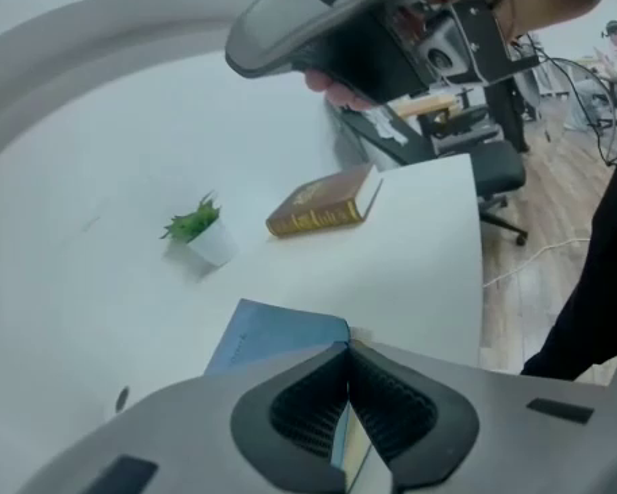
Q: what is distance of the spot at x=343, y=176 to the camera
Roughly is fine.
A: approximately 41 cm
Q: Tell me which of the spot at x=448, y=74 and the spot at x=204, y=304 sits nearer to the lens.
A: the spot at x=448, y=74
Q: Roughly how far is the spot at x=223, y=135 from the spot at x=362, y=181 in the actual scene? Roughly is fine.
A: approximately 49 cm
